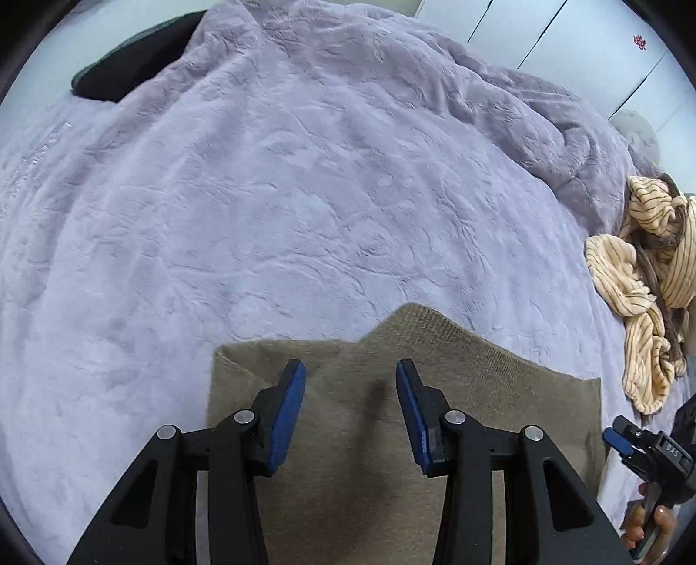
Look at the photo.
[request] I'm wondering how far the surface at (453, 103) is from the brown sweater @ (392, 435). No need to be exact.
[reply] Roughly 17 in in a straight line.
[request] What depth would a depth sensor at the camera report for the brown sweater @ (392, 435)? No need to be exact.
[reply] It's roughly 5 in from the lens.
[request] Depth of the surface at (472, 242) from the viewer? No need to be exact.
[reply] Estimated at 9 in.
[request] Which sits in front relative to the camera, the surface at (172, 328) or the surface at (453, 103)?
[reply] The surface at (172, 328) is in front.
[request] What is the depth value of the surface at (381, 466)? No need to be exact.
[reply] I'd estimate 4 in.
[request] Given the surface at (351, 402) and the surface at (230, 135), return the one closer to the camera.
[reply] the surface at (351, 402)
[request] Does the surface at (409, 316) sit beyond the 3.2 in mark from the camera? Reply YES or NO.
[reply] YES
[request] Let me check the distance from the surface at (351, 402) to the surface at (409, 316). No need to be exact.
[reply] My estimate is 2 in.
